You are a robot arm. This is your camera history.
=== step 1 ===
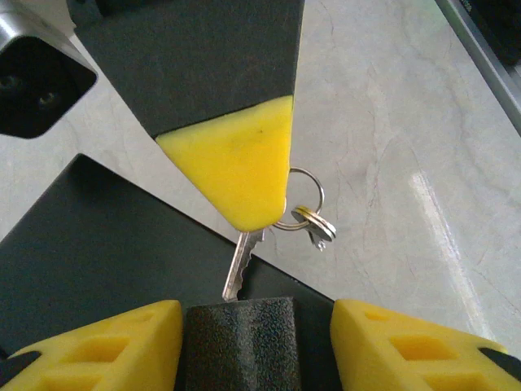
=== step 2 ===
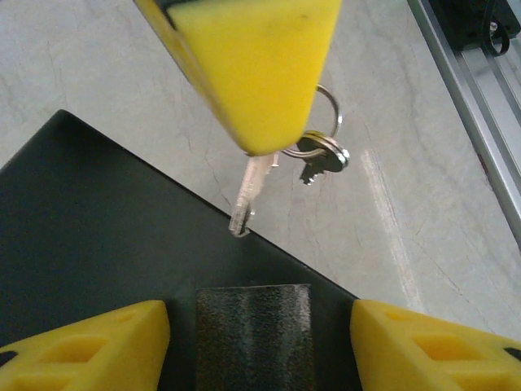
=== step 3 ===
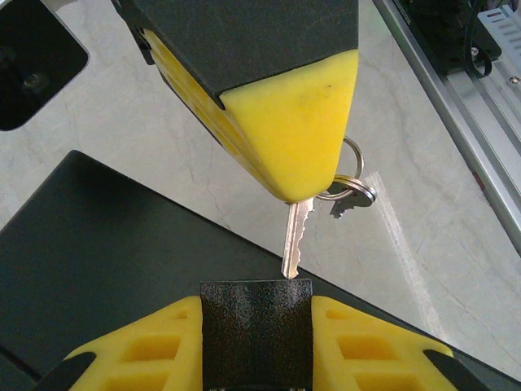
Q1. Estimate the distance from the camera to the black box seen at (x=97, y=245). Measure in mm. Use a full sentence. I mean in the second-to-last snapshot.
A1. The distance from the camera to the black box seen at (x=97, y=245) comes out to 103 millimetres.

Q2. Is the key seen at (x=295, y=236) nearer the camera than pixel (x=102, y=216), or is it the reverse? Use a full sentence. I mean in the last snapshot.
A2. For the key seen at (x=295, y=236) versus pixel (x=102, y=216), closer to the camera is the key seen at (x=295, y=236).

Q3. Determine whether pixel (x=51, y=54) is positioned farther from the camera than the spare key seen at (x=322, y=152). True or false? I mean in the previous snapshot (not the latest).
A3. True

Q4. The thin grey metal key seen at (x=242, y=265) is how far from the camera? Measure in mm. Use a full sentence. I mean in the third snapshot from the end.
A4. Along the camera's viewing axis, the thin grey metal key seen at (x=242, y=265) is 98 millimetres out.

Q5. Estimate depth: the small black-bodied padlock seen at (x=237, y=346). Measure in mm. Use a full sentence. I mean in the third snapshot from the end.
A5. The distance from the camera to the small black-bodied padlock seen at (x=237, y=346) is 86 millimetres.

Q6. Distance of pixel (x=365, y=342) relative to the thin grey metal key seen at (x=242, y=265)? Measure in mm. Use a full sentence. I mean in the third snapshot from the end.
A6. The distance of the thin grey metal key seen at (x=242, y=265) from pixel (x=365, y=342) is about 41 millimetres.

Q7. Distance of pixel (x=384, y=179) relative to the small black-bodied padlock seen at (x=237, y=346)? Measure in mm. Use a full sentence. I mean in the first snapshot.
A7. The estimated distance from pixel (x=384, y=179) to the small black-bodied padlock seen at (x=237, y=346) is 244 millimetres.

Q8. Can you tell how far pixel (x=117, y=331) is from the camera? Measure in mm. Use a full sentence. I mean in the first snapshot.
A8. Pixel (x=117, y=331) lies at roughly 72 millimetres from the camera.

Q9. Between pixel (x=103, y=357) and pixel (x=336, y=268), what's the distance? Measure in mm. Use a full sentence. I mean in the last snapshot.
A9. Going straight from pixel (x=103, y=357) to pixel (x=336, y=268) covers 241 millimetres.

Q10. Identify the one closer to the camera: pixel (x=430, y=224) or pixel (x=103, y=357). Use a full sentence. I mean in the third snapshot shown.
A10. Of pixel (x=430, y=224) and pixel (x=103, y=357), the camera is closer to pixel (x=103, y=357).

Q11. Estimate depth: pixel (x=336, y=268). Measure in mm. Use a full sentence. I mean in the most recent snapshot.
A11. Seen from the camera, pixel (x=336, y=268) lies at a depth of 278 millimetres.

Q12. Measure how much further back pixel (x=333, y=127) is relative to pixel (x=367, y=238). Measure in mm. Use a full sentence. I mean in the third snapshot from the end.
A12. Measured from the camera, pixel (x=333, y=127) sits behind pixel (x=367, y=238) by 45 millimetres.

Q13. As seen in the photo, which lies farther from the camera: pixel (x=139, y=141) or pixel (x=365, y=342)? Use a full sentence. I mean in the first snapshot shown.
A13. Of pixel (x=139, y=141) and pixel (x=365, y=342), the more distant from the viewpoint is pixel (x=139, y=141).

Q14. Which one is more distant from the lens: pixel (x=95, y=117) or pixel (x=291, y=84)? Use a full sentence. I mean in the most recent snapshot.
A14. Between pixel (x=95, y=117) and pixel (x=291, y=84), the greater distance from the camera belongs to pixel (x=95, y=117).

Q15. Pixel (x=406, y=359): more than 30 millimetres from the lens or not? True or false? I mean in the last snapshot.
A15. True

